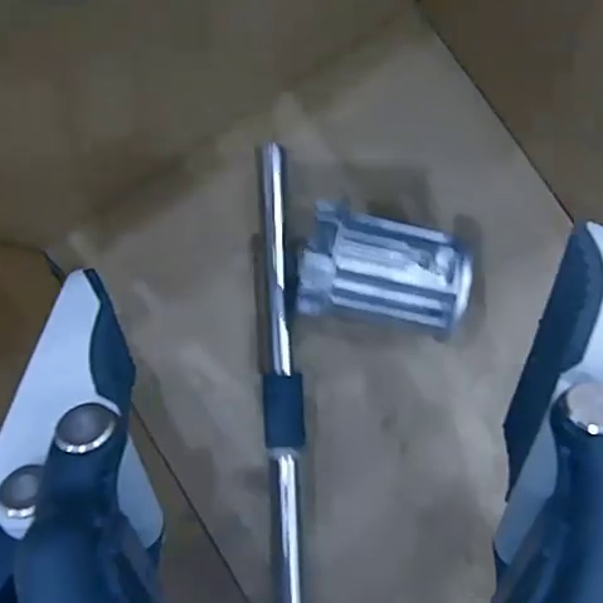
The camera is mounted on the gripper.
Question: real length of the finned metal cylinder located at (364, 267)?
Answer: Estimated 7.1 centimetres.

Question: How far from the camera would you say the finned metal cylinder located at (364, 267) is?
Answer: About 24.5 centimetres.

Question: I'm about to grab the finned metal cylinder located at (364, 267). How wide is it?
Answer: That'd be about 4.1 centimetres.

